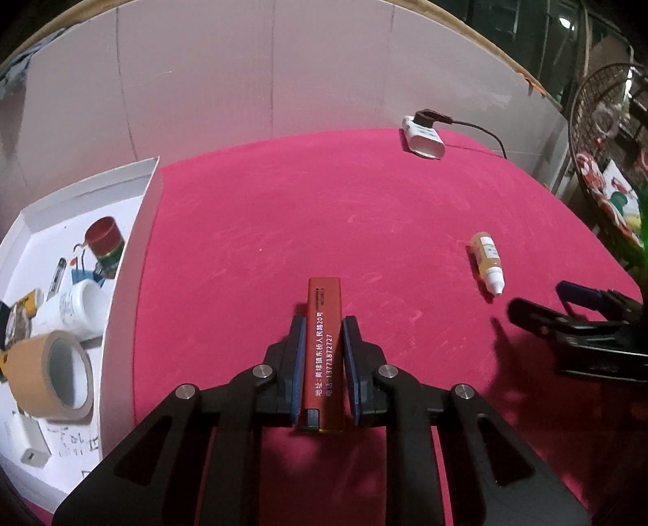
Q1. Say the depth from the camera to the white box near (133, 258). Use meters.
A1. roughly 0.134 m

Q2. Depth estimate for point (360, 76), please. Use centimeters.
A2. roughly 30.8 cm

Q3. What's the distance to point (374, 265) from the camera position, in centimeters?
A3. roughly 17.6 cm

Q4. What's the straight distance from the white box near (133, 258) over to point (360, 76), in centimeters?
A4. roughly 38.1 cm

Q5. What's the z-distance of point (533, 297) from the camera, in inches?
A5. roughly 6.4 in

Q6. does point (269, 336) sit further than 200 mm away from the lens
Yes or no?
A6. no

